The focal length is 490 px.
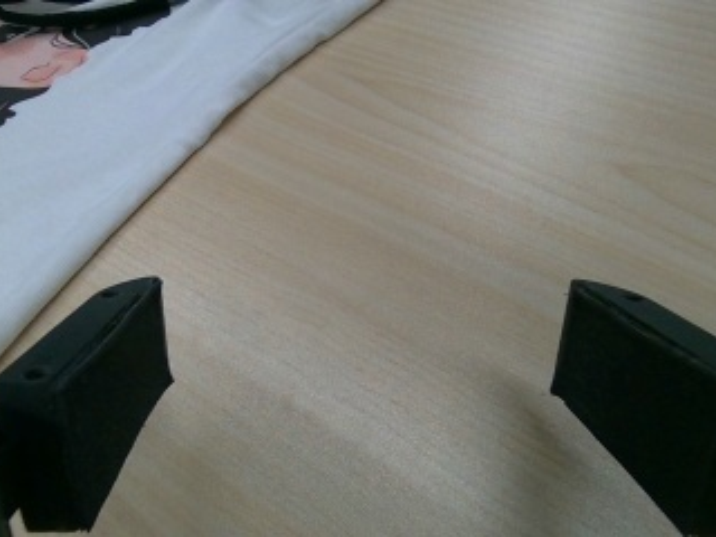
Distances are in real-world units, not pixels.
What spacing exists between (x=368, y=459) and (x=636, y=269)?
0.296 feet

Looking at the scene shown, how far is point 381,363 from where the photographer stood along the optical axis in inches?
4.75

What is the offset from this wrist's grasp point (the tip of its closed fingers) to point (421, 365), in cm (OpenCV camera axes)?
(1.7, 1.7, 0.8)

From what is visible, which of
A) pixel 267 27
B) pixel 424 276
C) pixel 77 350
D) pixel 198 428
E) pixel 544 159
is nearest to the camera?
pixel 77 350

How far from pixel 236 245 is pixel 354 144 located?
0.055 meters

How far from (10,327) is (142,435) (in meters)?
0.049

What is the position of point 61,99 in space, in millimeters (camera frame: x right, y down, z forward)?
(-111, -64, 173)

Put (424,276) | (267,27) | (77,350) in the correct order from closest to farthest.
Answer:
1. (77,350)
2. (424,276)
3. (267,27)

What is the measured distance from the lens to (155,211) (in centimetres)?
14.6

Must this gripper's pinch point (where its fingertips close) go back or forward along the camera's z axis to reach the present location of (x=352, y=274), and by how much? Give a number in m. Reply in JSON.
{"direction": "forward", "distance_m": 0.022}

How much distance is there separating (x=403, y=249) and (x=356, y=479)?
64 millimetres

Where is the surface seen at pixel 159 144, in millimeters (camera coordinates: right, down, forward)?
(-67, -42, 158)

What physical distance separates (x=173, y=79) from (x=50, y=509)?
0.161 m

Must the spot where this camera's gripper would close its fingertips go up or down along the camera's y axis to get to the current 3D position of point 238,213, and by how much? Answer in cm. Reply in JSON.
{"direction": "up", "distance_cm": 2.3}

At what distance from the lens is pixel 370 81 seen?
0.184m

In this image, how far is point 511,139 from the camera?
0.167 metres

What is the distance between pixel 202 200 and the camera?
0.488ft

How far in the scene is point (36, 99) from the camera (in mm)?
173

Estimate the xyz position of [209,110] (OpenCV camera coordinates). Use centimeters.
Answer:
(-5.3, -5.6, 16.8)

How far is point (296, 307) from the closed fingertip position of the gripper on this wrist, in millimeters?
22

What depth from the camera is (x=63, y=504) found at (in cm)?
6.0

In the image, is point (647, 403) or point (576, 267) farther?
point (576, 267)

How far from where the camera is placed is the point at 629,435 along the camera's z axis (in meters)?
0.080

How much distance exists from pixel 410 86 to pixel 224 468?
0.476 ft

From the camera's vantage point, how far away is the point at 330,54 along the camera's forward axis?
194mm

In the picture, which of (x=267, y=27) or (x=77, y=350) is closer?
(x=77, y=350)

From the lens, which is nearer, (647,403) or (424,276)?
(647,403)
